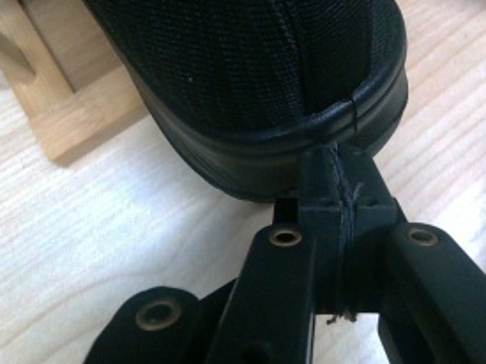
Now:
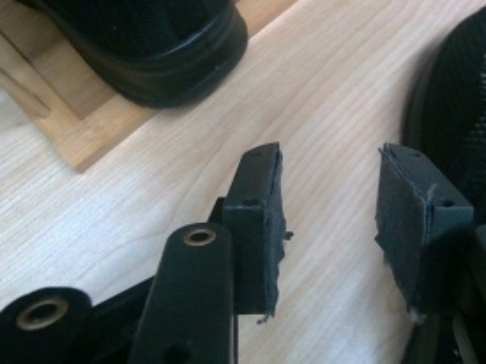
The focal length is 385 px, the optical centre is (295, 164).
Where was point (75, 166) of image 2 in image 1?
[54, 157]
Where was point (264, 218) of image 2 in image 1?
on the gripper
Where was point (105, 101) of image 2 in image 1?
[109, 70]
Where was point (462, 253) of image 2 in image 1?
on the gripper
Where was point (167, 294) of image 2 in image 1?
on the gripper
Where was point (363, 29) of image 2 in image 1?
out of view
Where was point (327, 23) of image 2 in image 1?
out of view
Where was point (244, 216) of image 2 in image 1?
on the gripper
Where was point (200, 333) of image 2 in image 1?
on the gripper
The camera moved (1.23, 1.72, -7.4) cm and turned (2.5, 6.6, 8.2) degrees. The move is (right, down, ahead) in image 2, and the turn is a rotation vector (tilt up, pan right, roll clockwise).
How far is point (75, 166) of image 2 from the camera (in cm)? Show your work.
Same point in image 1: (54, 157)
Lens distortion: small
With the camera's turn undone = (54, 157) rotated by (-2.5, -6.6, -8.2) degrees = (-10, 215)
Parallax in x = -10 - 75 = -85 px
Pixels from centre = -10 - 295 = -305 px
Depth = (focal length * move right - pixels from centre * move ahead) / parallax = (385 * 1.23 - (-305) * (-7.4)) / (-85) = (473.55 - 2257) / (-85) = -1783.45 / (-85) = 21.0 cm
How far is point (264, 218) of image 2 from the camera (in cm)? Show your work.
Same point in image 1: it moves with the camera, so can't triangulate
Estimated depth: about 7.7 cm
